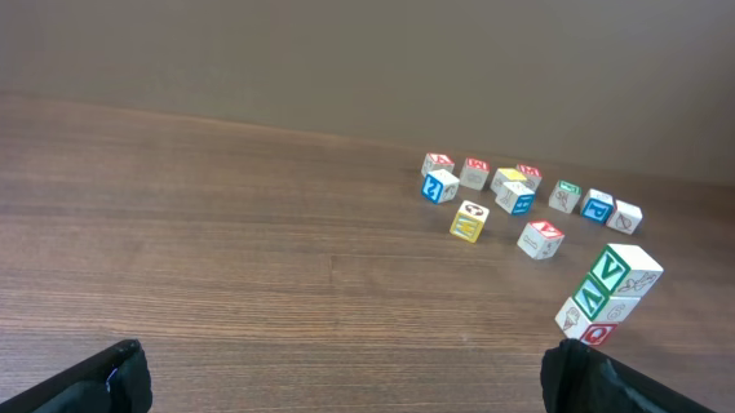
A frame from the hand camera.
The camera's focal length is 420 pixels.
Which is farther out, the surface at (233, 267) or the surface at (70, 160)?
The surface at (70, 160).
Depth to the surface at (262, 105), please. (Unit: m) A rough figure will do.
0.59 metres.
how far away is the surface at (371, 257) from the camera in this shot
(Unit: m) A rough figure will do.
0.40 metres.
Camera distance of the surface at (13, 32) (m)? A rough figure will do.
0.50 metres.
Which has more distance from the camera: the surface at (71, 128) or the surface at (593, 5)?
The surface at (593, 5).
